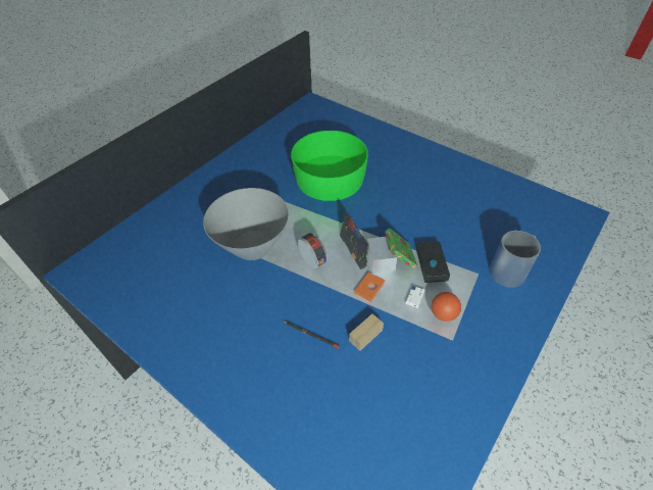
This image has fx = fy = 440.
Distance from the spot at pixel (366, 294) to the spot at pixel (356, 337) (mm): 132
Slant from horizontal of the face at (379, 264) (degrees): 88
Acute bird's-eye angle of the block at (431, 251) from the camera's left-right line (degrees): 86
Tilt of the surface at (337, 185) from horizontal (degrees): 86
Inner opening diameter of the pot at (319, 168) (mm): 215
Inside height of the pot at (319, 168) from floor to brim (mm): 86
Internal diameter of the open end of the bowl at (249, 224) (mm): 205
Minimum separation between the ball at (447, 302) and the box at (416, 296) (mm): 29
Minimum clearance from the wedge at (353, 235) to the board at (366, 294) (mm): 21
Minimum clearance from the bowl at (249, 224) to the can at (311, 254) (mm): 44
